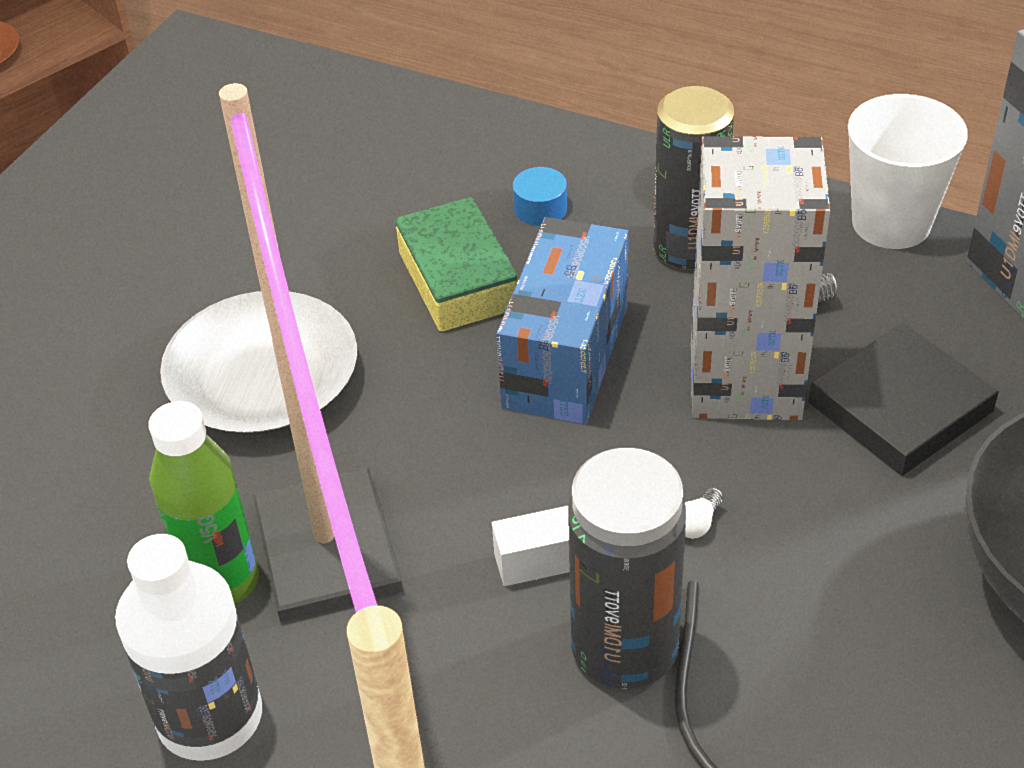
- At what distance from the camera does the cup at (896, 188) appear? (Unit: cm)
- 114.2cm.
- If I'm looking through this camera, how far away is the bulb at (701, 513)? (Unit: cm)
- 100.2cm.
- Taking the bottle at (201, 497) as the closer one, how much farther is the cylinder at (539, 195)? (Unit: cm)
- 29.5cm.
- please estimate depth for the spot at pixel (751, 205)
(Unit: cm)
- 95.1cm.
